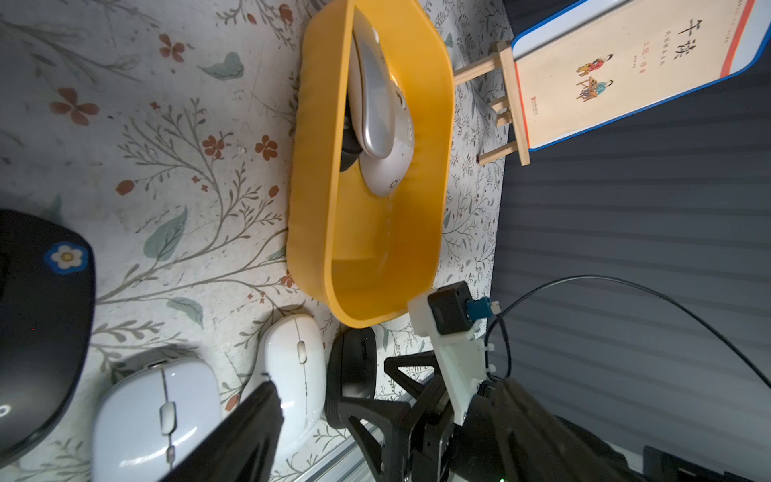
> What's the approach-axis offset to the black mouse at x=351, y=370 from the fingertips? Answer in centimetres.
11.7
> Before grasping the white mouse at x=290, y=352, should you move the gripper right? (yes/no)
No
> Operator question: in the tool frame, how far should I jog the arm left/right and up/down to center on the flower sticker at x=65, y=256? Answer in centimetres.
13.4 left and 3.2 up
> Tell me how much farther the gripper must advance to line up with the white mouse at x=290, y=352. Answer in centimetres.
8.2
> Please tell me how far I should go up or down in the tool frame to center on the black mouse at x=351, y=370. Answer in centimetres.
13.3 down
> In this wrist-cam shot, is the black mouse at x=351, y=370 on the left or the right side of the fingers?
left
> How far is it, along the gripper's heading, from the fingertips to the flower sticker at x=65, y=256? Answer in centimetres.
3.6
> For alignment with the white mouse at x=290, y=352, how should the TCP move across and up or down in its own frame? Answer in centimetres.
6.9 left and 7.1 down
